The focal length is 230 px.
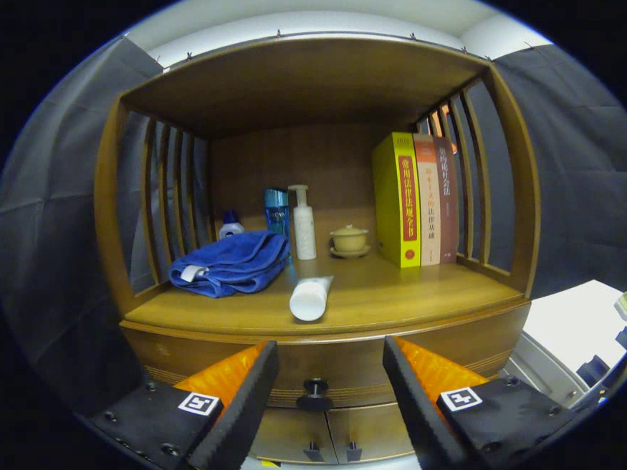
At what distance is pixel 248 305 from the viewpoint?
0.27 meters

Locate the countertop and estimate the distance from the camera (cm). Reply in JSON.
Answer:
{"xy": [410, 300], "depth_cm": 23.8}

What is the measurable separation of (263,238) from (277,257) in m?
0.04

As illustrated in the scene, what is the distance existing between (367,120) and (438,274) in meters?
0.42

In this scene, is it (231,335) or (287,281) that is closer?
(231,335)

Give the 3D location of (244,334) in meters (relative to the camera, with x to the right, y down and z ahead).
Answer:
(-0.073, 0.115, 0.209)

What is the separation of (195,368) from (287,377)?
0.384 feet

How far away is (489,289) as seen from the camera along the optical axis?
22.3cm

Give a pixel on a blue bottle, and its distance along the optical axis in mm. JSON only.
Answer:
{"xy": [276, 211], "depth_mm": 492}

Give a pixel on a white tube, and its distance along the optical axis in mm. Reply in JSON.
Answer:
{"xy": [311, 297], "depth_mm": 216}

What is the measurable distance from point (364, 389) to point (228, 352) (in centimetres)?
15.3

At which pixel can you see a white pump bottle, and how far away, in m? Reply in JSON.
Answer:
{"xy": [303, 225], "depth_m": 0.497}

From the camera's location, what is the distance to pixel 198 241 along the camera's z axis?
1.639 ft

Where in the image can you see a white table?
[583, 329]

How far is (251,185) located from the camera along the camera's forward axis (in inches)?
21.25

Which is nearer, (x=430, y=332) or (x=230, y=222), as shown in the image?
(x=430, y=332)

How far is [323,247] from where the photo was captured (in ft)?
1.78

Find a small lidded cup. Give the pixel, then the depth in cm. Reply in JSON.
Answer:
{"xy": [350, 239], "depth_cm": 46.8}

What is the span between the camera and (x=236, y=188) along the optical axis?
0.54 metres

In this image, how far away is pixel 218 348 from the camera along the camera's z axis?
0.20m

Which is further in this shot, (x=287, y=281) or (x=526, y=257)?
(x=287, y=281)

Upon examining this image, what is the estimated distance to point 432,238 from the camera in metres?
0.36

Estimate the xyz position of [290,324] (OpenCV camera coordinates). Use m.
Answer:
(-0.024, 0.102, 0.214)
